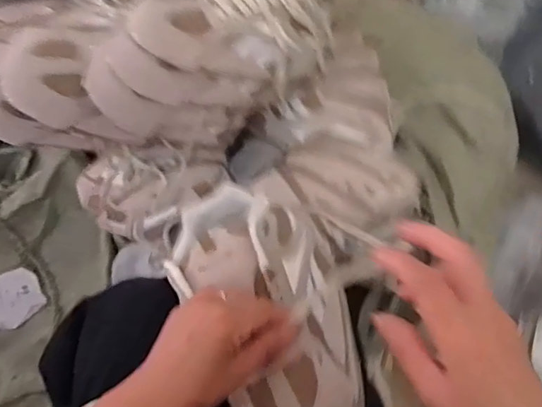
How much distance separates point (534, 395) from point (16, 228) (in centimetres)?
83.3

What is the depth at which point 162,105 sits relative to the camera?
0.574 metres

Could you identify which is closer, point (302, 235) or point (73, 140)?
point (302, 235)

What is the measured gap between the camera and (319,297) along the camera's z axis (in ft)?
1.453

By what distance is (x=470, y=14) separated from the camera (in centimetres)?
90.2

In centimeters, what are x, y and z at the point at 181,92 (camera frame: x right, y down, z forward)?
(-9.3, -12.0, 56.6)

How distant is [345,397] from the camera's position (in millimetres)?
413

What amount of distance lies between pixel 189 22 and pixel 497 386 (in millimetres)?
459

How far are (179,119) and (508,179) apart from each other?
1.552 feet

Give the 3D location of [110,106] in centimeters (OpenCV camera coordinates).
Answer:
(-16.4, -10.2, 56.2)

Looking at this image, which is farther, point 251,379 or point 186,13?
point 186,13

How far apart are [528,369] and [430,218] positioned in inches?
15.18

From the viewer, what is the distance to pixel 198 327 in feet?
1.158

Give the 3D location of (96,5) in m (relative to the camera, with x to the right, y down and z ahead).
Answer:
(-0.195, -0.227, 0.620)

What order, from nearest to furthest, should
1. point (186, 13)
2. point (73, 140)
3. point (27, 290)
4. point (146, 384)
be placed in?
1. point (146, 384)
2. point (186, 13)
3. point (73, 140)
4. point (27, 290)

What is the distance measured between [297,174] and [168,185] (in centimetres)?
16.0

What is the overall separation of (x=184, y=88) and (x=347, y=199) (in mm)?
214

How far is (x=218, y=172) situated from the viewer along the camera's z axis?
671 millimetres

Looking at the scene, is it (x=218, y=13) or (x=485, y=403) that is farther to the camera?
(x=218, y=13)

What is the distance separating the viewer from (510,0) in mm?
833

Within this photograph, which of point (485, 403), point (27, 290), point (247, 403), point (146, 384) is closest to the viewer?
point (485, 403)

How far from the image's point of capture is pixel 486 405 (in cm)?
25.8

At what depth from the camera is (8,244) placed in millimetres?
892
